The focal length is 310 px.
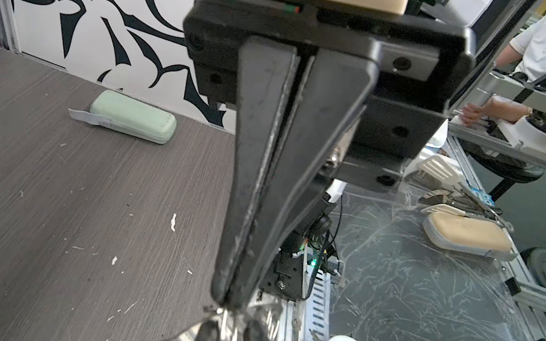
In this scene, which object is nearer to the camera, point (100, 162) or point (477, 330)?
point (100, 162)

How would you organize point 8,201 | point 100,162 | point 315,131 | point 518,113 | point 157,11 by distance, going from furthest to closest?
1. point 518,113
2. point 157,11
3. point 100,162
4. point 8,201
5. point 315,131

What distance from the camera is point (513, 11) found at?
1.842ft

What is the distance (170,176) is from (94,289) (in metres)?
0.239

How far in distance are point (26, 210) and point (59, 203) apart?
4.6cm

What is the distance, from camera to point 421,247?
27.15 inches

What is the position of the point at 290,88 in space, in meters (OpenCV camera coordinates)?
(0.005, -0.025, 0.104)

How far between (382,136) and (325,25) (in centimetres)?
5.5

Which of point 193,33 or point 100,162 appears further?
point 100,162

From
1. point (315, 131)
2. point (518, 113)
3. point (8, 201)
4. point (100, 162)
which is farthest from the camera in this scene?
point (518, 113)

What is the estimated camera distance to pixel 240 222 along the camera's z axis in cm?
9.1

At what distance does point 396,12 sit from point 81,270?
47.5cm

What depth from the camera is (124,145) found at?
59.9 centimetres

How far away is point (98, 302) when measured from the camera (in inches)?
15.72

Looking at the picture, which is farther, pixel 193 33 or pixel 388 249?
pixel 388 249

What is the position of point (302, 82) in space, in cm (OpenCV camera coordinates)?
(0.9, -2.7, 10.2)

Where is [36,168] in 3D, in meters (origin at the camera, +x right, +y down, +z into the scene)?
(-0.415, -0.004, 0.494)

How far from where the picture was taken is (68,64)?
0.750 metres

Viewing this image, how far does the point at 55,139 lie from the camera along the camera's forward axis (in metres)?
0.549

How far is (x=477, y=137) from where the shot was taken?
3.736 ft

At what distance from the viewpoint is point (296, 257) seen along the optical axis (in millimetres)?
547

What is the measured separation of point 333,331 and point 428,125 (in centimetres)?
43.9

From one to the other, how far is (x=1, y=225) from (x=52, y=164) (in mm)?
133
